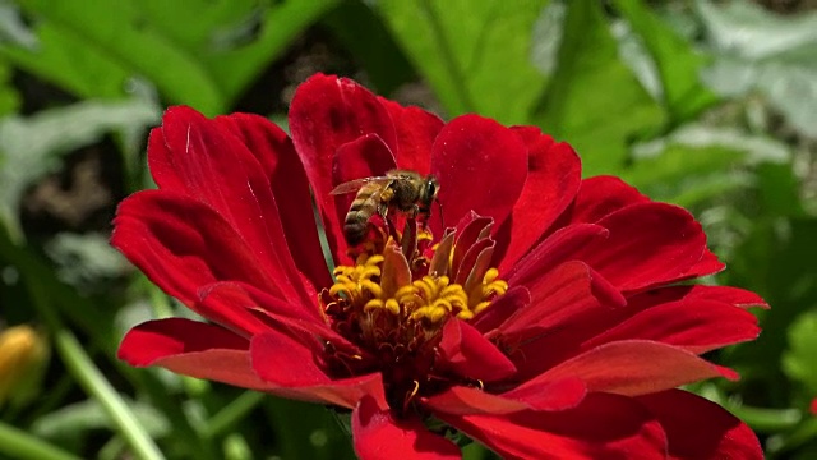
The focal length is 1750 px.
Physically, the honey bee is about 1.2 cm in length.
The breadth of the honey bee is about 0.4 cm.
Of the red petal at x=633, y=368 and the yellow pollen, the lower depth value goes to the red petal.
